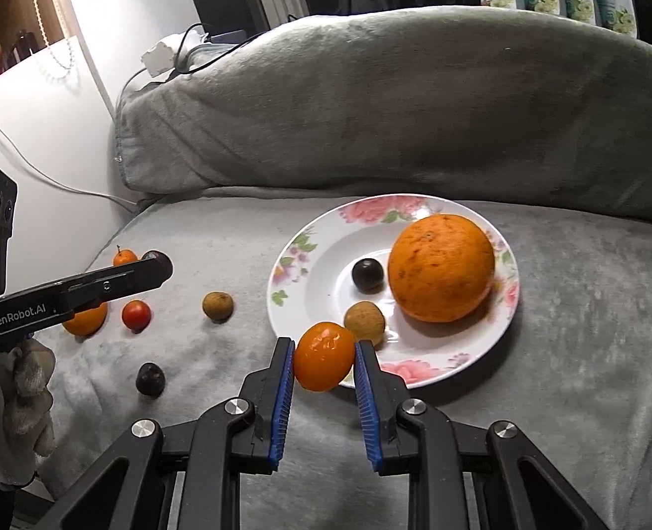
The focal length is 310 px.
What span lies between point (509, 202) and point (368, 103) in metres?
0.17

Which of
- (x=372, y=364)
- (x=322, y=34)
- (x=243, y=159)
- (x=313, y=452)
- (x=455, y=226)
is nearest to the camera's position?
(x=372, y=364)

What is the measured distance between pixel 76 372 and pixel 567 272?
19.41 inches

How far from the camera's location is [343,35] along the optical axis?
22.0 centimetres

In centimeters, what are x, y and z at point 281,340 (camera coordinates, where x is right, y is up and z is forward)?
(-1.7, -2.9, 11.6)

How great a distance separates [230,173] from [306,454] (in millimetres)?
367

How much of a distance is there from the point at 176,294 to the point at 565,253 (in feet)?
1.25

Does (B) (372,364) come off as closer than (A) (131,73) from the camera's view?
Yes

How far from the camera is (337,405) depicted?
0.577 ft

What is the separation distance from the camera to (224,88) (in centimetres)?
29.1

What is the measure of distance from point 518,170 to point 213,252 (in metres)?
0.34

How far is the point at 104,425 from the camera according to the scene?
19.0cm

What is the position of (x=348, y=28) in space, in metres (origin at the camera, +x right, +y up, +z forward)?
(0.021, 0.214, 0.217)

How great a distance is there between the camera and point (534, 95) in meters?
0.19

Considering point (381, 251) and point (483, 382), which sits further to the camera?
point (381, 251)

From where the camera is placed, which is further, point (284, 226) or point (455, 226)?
point (284, 226)

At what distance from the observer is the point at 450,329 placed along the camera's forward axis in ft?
0.61

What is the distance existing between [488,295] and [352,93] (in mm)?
208

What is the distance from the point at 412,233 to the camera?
0.622ft

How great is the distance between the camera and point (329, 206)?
1.118ft

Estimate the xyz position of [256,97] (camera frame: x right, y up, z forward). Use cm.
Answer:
(-7.3, 17.9, 28.8)

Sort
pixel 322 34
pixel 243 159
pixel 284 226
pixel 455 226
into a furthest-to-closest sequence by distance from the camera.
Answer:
1. pixel 243 159
2. pixel 284 226
3. pixel 322 34
4. pixel 455 226

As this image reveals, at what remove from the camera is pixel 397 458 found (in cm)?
6.2
